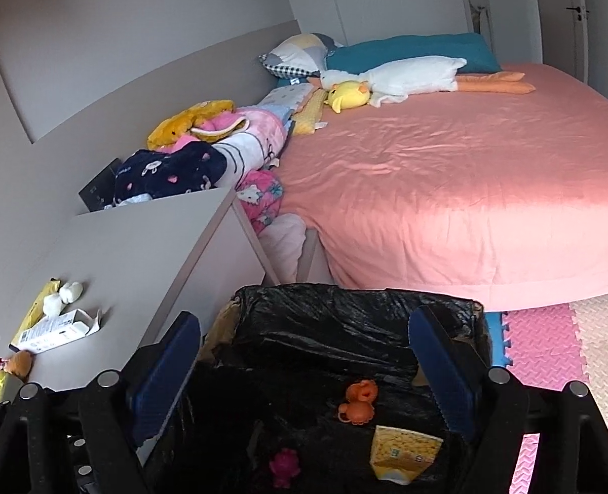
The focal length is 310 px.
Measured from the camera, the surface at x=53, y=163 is 21.5 inches away.
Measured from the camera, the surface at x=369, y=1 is 79.7 inches away.
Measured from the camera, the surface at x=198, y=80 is 42.2 inches away.
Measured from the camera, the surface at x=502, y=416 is 2.2 inches away.
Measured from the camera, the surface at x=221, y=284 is 16.4 inches away.
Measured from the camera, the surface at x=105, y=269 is 15.2 inches away.
